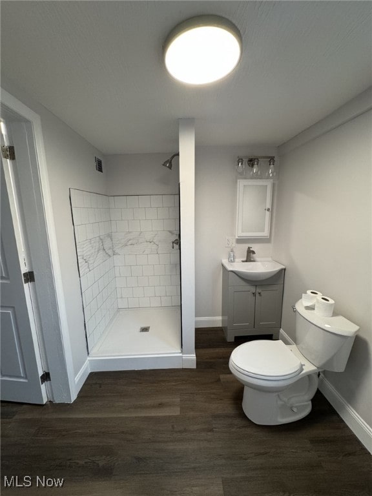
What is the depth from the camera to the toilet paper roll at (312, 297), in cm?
144.2
